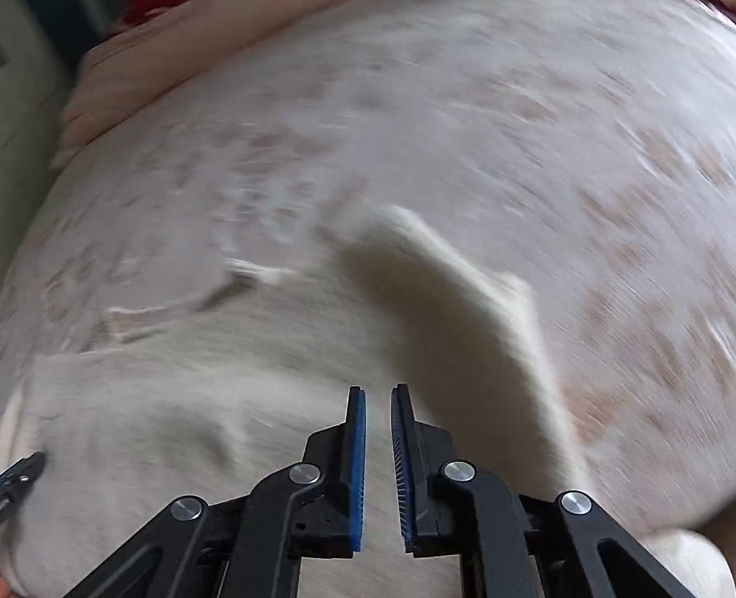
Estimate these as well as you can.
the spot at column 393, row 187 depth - 0.289m.
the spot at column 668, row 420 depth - 0.142m.
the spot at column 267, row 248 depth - 0.301m.
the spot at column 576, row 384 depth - 0.170m.
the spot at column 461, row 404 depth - 0.167m.
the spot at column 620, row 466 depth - 0.142m.
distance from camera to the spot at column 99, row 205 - 0.515m.
